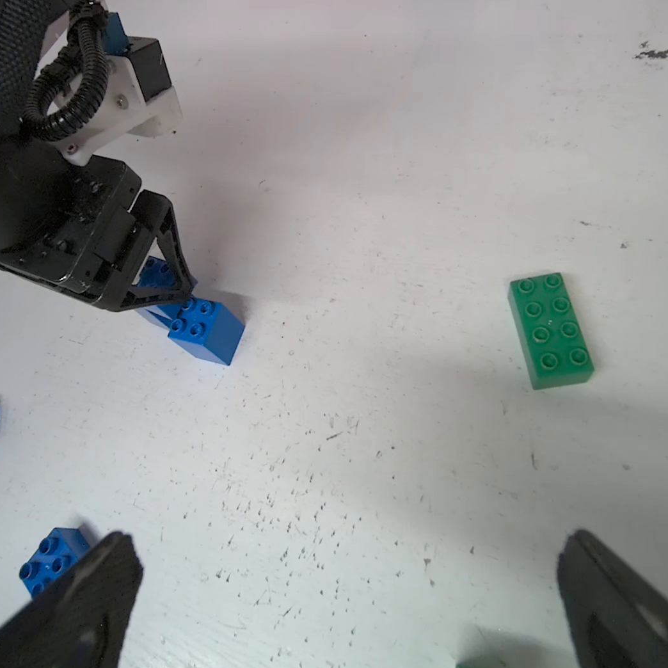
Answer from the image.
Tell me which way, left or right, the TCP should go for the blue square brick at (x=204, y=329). Left.
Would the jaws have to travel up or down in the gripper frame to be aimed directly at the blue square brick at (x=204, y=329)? Down.
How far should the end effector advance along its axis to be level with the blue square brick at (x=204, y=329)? Approx. 19.9 cm.
